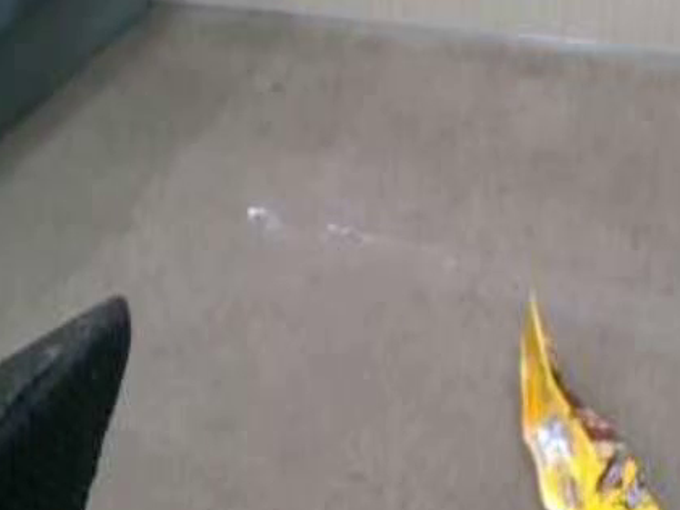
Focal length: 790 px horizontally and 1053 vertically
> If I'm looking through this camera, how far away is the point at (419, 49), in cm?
118.1 cm.
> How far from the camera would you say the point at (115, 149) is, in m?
1.058 m.
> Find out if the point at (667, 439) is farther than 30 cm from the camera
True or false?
True.
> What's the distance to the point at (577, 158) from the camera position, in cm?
93.6 cm.
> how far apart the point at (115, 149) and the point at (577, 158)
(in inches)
23.1 in.
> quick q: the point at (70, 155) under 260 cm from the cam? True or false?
True.
